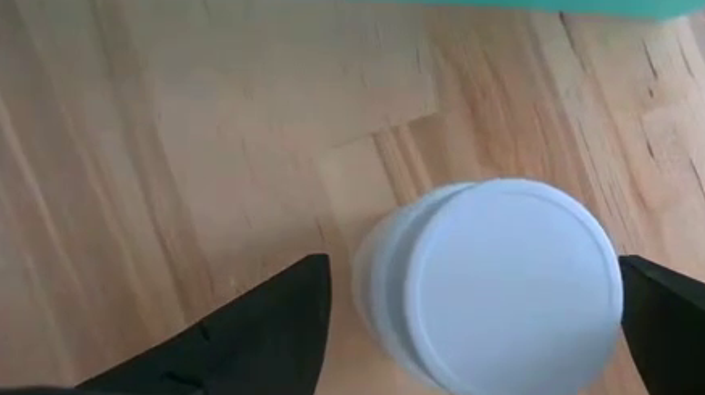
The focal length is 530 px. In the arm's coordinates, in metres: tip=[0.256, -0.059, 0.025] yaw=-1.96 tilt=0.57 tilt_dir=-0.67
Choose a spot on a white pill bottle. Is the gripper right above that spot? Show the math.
White pill bottle: at (494, 289)
Where the gripper would land: (480, 276)
Gap right in the image ≈ -0.006 m, after correcting for the viewing angle (in raw pixels, the point is right of the landing spot)
Gap up in the image ≈ -0.002 m
Image right, in the arm's axes = (cos(yaw), sin(yaw)) = (cos(-1.96), sin(-1.96)) = (-0.379, -0.925)
Image up, in the arm's axes = (-sin(yaw), cos(yaw)) = (0.925, -0.379)
Move = gap right * image right + gap up * image up = -0.006 * (-0.379, -0.925) + (-0.002) * (0.925, -0.379) = (0.000, 0.006) m
Goal = tip + move = (0.256, -0.059) + (0.000, 0.006) = (0.256, -0.053) m
Length of the move = sqrt(0.000^2 + 0.006^2) = 0.006 m
Lined up (within 0.02 m)? 0.006 < 0.02, so yes
